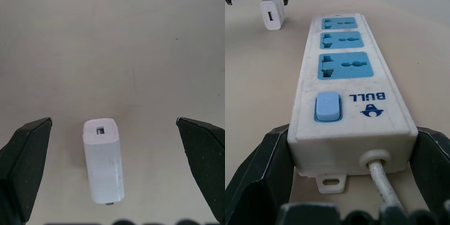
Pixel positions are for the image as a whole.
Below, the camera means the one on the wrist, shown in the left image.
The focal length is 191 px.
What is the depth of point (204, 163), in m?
0.079
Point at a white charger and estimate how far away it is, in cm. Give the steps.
Location: (103, 159)
Edges: (99, 119), (108, 204)
Size in pixels = sqrt((108 - 99)**2 + (204 - 119)**2) = 85 px
Physical size ~ 5.8 cm
Distance from the camera = focal length * physical size / size in pixels = 191 * 5.8 / 85 = 13.0 cm
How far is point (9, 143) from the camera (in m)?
0.069
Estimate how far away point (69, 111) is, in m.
0.136
